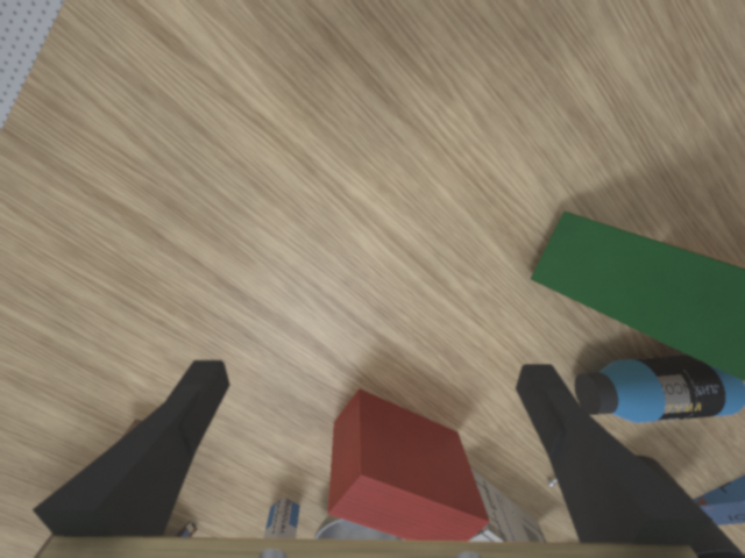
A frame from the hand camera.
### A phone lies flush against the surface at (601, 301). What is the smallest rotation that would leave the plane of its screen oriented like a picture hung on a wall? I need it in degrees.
40 deg

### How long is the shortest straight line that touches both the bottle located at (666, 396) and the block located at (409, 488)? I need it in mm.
98 mm

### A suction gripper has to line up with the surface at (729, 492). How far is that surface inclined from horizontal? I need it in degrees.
90 deg

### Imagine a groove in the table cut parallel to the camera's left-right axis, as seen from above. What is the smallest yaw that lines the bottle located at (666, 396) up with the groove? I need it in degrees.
3 deg

